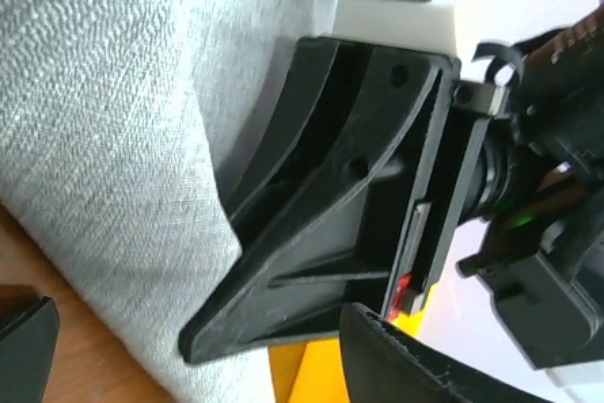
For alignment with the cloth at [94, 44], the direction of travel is left.
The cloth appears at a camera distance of 4 inches.
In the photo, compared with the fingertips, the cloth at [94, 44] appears higher.
